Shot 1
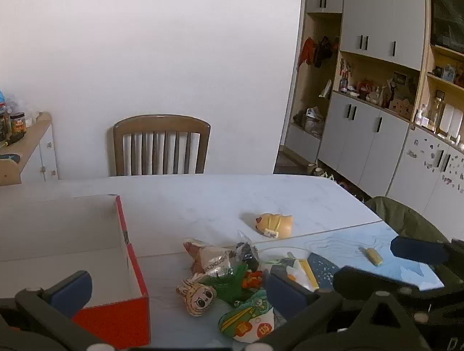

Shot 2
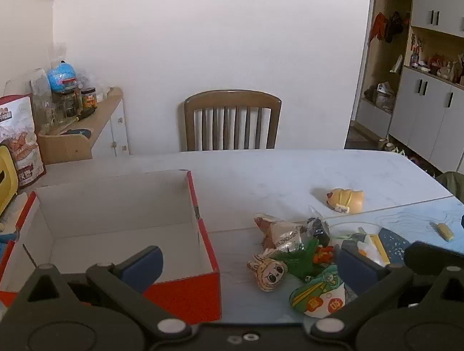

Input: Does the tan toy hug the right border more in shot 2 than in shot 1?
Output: Yes.
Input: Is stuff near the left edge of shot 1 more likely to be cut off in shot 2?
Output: No.
